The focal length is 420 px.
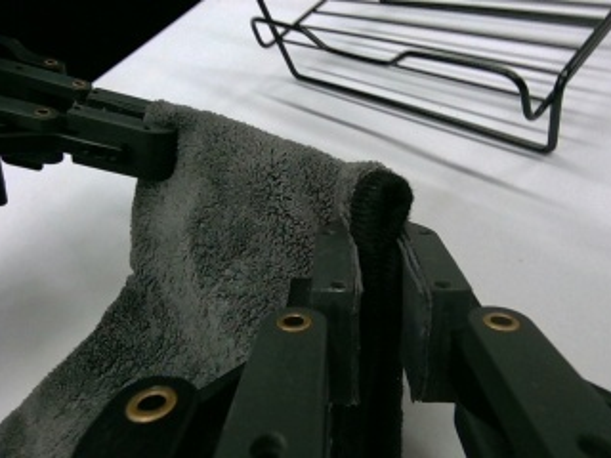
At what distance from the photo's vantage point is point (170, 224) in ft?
0.610

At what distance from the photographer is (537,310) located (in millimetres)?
153

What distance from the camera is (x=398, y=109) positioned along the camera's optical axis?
0.254m

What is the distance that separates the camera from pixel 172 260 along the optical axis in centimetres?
18.5

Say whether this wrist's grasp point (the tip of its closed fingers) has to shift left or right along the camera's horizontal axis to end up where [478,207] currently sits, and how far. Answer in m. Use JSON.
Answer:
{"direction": "right", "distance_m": 0.064}

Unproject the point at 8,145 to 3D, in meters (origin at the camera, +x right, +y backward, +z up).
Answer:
(-0.106, -0.157, 0.030)

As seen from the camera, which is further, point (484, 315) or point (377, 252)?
point (377, 252)

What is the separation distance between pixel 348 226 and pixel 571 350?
10.3 cm

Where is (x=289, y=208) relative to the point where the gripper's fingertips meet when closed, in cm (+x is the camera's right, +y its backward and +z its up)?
(-2.2, -1.9, 1.3)

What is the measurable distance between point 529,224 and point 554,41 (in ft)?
0.453

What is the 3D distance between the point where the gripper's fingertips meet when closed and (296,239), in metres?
0.026

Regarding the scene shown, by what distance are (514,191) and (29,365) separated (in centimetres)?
27.4

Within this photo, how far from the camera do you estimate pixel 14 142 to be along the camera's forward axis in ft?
0.515

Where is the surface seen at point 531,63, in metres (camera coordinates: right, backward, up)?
(0.134, -0.234, 0.098)

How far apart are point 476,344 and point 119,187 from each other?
311 millimetres

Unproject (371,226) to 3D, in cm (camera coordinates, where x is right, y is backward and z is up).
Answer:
(1.6, -9.7, 0.1)

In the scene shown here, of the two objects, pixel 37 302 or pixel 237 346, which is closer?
pixel 237 346

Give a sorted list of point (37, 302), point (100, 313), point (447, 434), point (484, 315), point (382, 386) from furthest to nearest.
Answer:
point (37, 302) → point (100, 313) → point (447, 434) → point (382, 386) → point (484, 315)

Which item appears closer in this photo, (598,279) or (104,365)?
(598,279)

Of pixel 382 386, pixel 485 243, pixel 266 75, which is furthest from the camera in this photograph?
pixel 266 75

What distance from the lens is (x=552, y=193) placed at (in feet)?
0.591

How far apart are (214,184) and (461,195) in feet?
0.381

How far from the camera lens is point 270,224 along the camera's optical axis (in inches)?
5.49

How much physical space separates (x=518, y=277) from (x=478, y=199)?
0.149ft

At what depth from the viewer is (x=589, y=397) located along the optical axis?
1.92 inches

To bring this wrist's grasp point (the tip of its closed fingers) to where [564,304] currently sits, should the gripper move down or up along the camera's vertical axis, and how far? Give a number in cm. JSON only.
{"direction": "down", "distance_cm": 2.2}

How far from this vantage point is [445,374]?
0.076 metres
